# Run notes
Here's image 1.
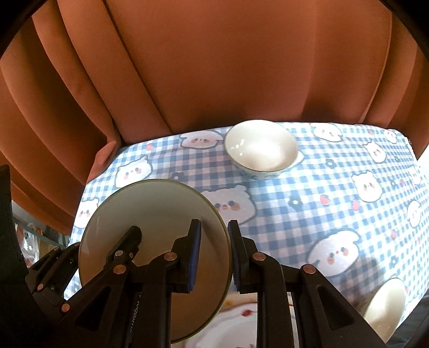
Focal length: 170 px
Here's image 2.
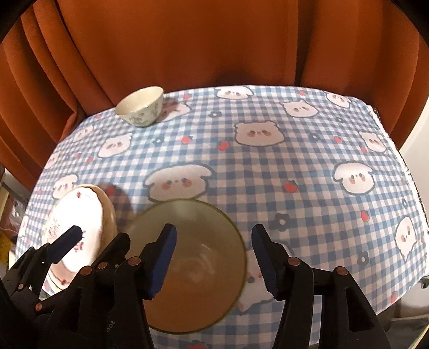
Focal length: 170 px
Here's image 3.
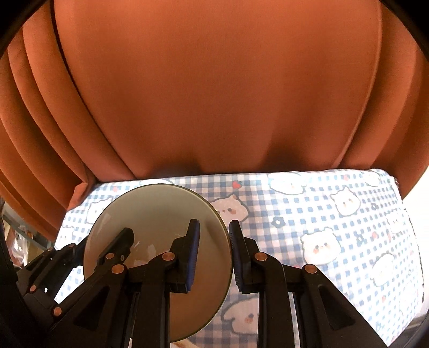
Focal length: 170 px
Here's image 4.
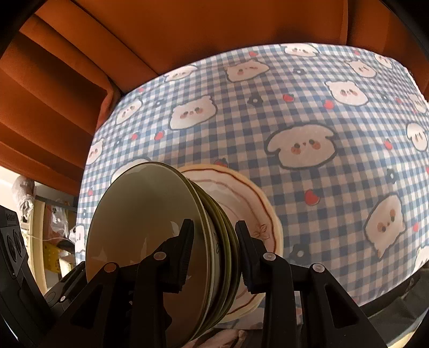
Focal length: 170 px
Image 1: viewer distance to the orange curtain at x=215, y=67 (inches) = 10.2
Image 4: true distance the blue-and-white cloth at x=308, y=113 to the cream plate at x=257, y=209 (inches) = 8.0
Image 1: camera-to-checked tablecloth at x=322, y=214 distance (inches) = 9.7
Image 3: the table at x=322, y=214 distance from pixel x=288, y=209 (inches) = 3.6
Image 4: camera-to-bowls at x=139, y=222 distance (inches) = 5.2
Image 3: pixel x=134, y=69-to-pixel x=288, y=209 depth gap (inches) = 5.8
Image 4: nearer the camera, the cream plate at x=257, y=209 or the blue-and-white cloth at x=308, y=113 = cream plate
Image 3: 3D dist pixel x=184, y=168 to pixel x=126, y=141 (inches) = 6.4
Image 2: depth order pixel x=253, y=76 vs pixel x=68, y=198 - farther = pixel x=253, y=76
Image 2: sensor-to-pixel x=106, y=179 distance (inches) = 12.1
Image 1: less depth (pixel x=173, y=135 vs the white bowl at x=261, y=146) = white bowl at x=261, y=146
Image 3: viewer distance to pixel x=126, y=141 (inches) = 13.0
